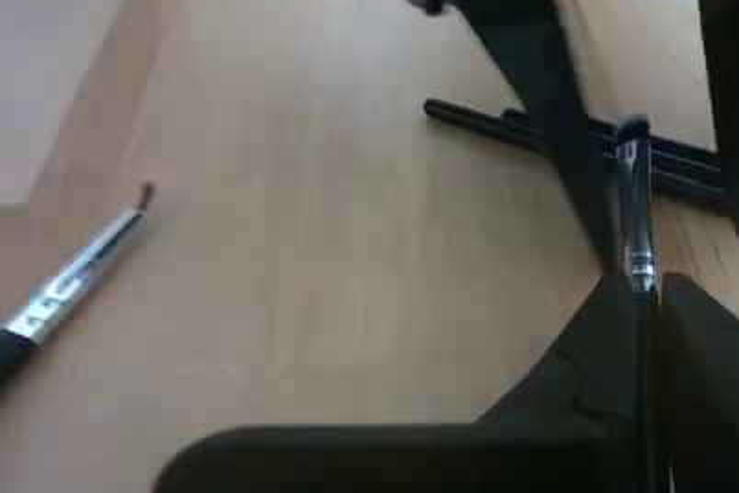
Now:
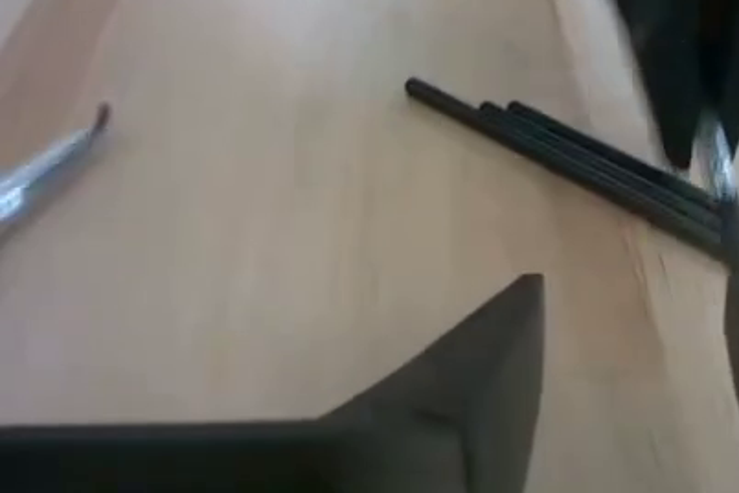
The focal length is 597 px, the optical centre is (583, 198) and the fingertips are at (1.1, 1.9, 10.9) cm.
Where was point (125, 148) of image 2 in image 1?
[172, 219]
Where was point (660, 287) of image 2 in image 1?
[715, 272]
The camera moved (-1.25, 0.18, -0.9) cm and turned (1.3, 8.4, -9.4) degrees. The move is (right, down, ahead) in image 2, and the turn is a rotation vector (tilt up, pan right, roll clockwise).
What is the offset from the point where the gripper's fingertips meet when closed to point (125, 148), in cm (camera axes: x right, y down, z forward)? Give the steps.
In image 1: (172, 219)
Lens distortion: small
With the camera's turn undone = (172, 219) rotated by (-1.3, -8.4, 9.4) degrees = (29, 152)
Parallax in x = 29 − 125 = -96 px
Pixels from centre = 29 − 583 = -554 px
Depth = (focal length × move right − pixels from centre × move ahead) / parallax = (597 × (-1.25) − (-554) × (-0.9)) / (-96) = (-746.25 − 498.6) / (-96) = -1244.85 / (-96) = 13.0 cm
Right of the camera = (x − centre x) × depth / focal length = (125 − 583) × 13.0 / 597 = -10.0 cm
Down from the camera = (y − centre y) × depth / focal length = (148 − 198) × 13.0 / 597 = -1.1 cm
Offset = (right, down, depth) − fingertips = (-10.0, -1.1, 13.0) − (1.1, 1.9, 10.9) = (-11.1, -3.0, 2.1) cm
If I closed now, would that point be between the fingertips? no
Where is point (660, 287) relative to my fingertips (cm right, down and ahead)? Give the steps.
In image 1: (715, 272)
Lens distortion: small
With the camera's turn undone = (715, 272) rotated by (-1.3, -8.4, 9.4) degrees = (612, 297)
Parallax in x = 612 − 660 = -48 px
Pixels from centre = 612 − 583 = 29 px
Depth = (focal length × move right − pixels from centre × move ahead) / parallax = (597 × (-1.25) − 29 × (-0.9)) / (-48) = (-746.25 − (-26.1)) / (-48) = -720.15 / (-48) = 15.0 cm
Right of the camera = (x − centre x) × depth / focal length = (660 − 583) × 15.0 / 597 = 1.9 cm
Down from the camera = (y − centre y) × depth / focal length = (287 − 198) × 15.0 / 597 = 2.2 cm
Offset = (right, down, depth) − fingertips = (1.9, 2.2, 15.0) − (1.1, 1.9, 10.9) = (0.8, 0.3, 4.1) cm
If I closed now, would that point be between the fingertips? no
